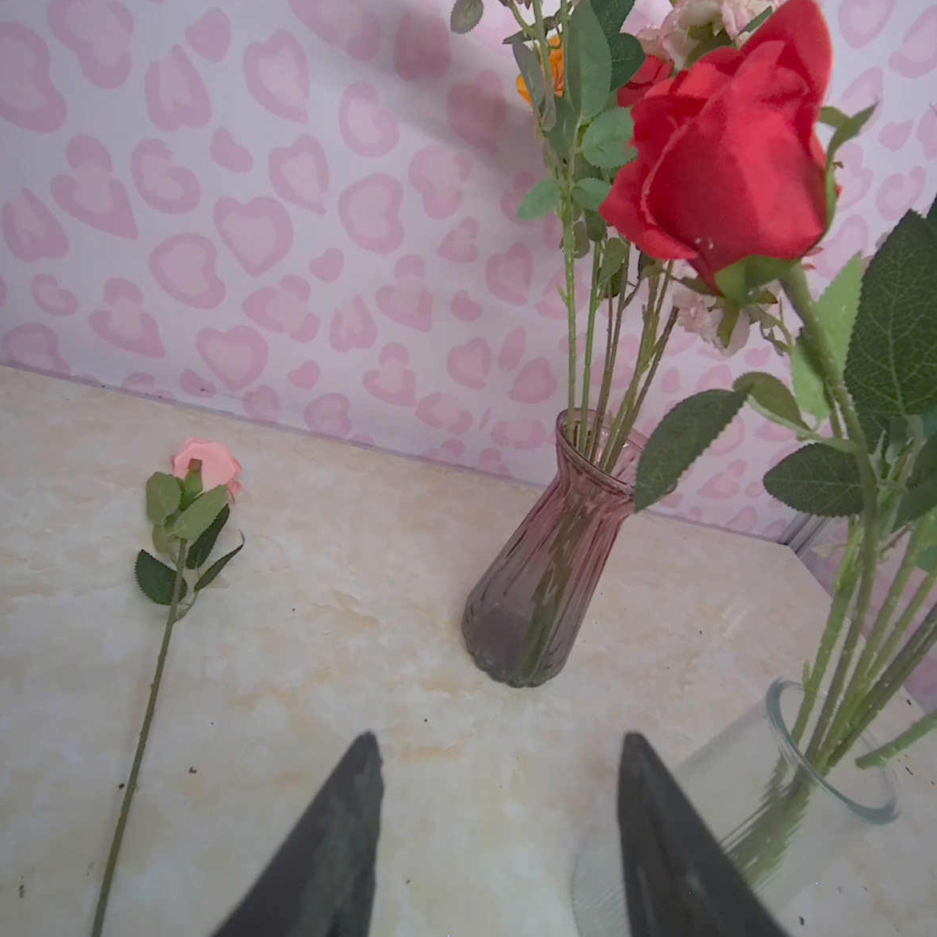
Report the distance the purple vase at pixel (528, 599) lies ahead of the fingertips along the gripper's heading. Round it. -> About 28 centimeters.
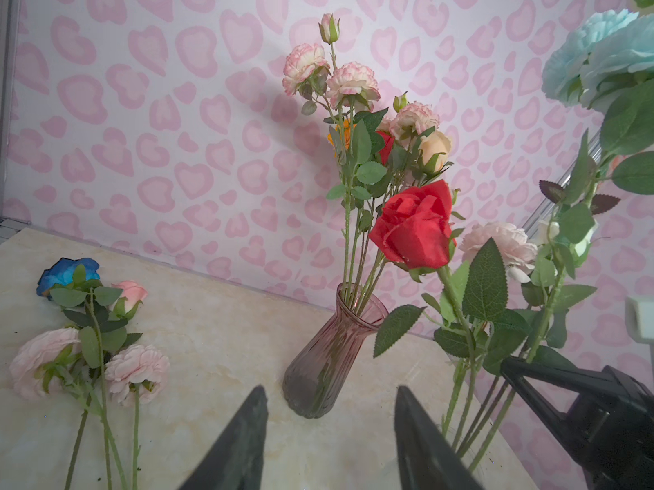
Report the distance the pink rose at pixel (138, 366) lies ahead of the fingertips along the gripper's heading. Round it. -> About 20 centimeters.
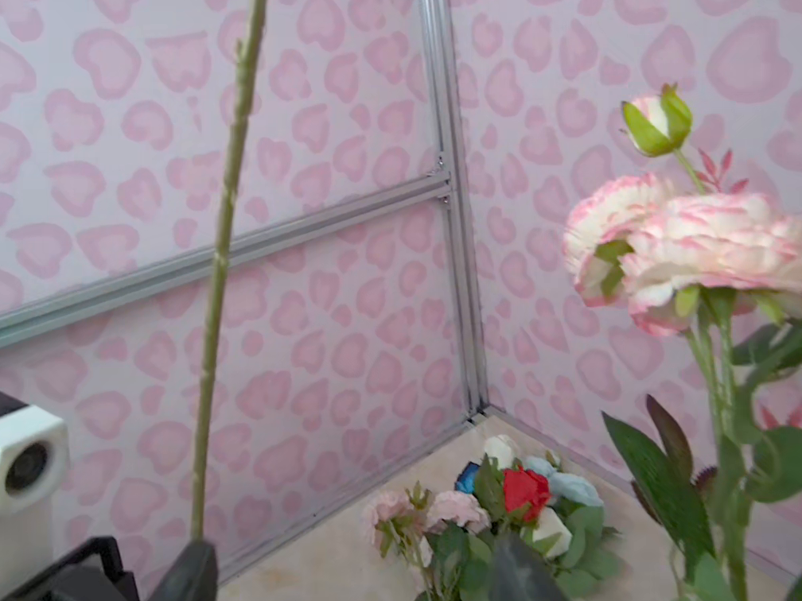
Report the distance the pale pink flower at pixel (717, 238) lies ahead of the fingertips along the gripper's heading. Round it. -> About 12 centimeters.
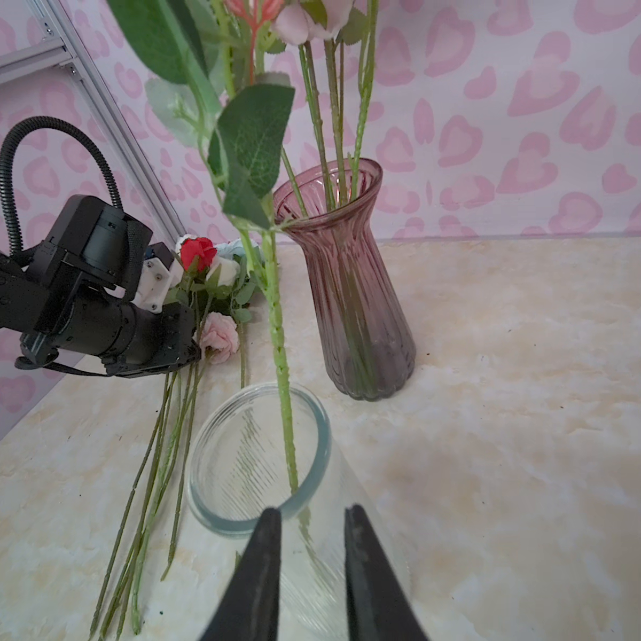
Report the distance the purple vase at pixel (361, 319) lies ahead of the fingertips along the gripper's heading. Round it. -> About 23 centimeters.
